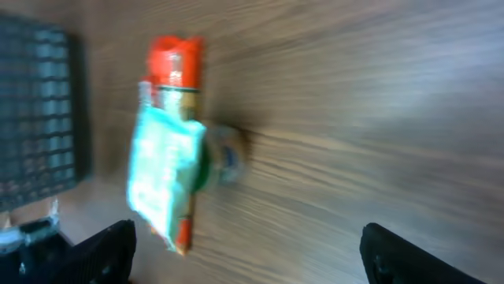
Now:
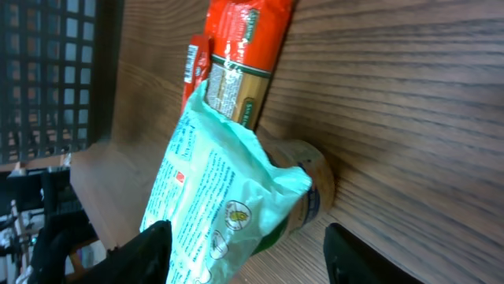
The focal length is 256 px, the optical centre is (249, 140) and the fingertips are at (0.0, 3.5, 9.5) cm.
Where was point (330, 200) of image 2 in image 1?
[244, 155]
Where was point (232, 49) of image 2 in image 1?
[168, 78]
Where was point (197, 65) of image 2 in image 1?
[148, 93]
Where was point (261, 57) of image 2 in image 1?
[190, 80]
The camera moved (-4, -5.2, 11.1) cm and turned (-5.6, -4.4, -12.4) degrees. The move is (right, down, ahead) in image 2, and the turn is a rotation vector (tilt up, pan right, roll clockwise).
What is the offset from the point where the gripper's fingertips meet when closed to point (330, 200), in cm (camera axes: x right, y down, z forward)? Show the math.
Same point in image 1: (244, 155)
Lens distortion: small
Without the rotation = (244, 155) rotated by (5.6, 4.4, 12.4) degrees = (263, 131)
Disparity in y = 131 - 200 = -69 px
Pixels from centre = 131 - 140 = -9 px
Depth = (focal length * move down - pixels from centre * move ahead) / disparity = (256 * (-5.2) - (-9) * 11.1) / (-69) = (-1331.2 - (-99.9)) / (-69) = -1231.3 / (-69) = 17.8 cm
Right of the camera = (x - centre x) * depth / focal length = (330 - 249) * 17.8 / 256 = 5.6 cm
Down from the camera = (y - centre y) * depth / focal length = (200 - 140) * 17.8 / 256 = 4.2 cm
Offset = (right, down, depth) - fingertips = (5.6, 4.2, 17.8) - (0.0, 3.5, 9.5) = (5.6, 0.7, 8.3) cm
Between the fingers? no
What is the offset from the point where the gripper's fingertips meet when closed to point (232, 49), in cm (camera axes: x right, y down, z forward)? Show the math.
Same point in image 1: (168, 78)
Lens distortion: small
Without the rotation = (168, 78) rotated by (5.6, 4.4, 12.4) degrees = (205, 38)
Disparity in x = 205 - 232 = -27 px
Pixels from centre = 205 - 249 = -44 px
Depth = (focal length * move right - pixels from centre * move ahead) / disparity = (256 * (-4) - (-44) * 11.1) / (-27) = (-1024 - (-488.4)) / (-27) = -535.6 / (-27) = 19.8 cm
Right of the camera = (x - centre x) * depth / focal length = (232 - 249) * 19.8 / 256 = -1.3 cm
Down from the camera = (y - centre y) * depth / focal length = (49 - 140) * 19.8 / 256 = -7.0 cm
Offset = (right, down, depth) - fingertips = (-1.3, -7.0, 19.8) - (0.0, 3.5, 9.5) = (-1.3, -10.5, 10.3) cm
Between the fingers? no
